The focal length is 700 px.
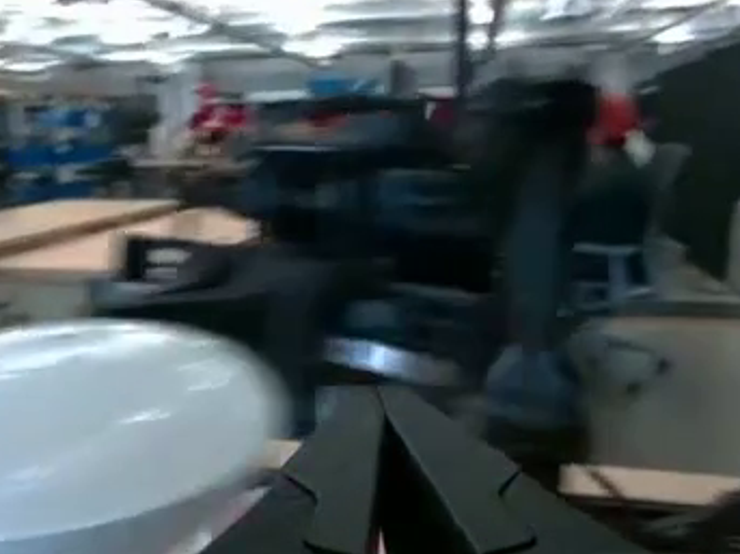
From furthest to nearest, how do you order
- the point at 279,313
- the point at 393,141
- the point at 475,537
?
the point at 393,141, the point at 279,313, the point at 475,537

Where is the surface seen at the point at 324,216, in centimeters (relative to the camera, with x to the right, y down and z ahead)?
(-1.8, -2.4, 27.5)

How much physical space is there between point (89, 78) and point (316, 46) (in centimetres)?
161.3

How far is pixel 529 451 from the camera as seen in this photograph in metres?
0.629

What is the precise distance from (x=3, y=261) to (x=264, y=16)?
323.8cm

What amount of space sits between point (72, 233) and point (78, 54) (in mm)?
2590

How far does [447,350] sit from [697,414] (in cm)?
308.9

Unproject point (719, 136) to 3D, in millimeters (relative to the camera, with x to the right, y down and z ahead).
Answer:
(2183, -877, 4560)

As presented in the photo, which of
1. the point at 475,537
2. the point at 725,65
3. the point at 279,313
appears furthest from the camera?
the point at 725,65

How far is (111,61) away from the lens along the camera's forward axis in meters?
4.810

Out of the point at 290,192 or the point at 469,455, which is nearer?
the point at 469,455

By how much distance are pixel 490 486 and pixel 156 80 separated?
5.272m

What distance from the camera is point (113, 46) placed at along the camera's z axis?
4776mm

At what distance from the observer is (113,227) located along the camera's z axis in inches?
118.49

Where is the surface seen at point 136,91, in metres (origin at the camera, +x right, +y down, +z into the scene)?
(-1.670, -1.325, 4.915)

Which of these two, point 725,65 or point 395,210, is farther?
point 725,65

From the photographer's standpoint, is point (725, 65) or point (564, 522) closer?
point (564, 522)

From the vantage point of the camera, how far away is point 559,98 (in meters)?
0.523

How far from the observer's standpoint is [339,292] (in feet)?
0.834

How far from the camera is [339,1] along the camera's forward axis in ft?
16.197

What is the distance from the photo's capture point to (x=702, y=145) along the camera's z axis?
15.156 ft

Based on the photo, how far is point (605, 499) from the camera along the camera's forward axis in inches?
26.70
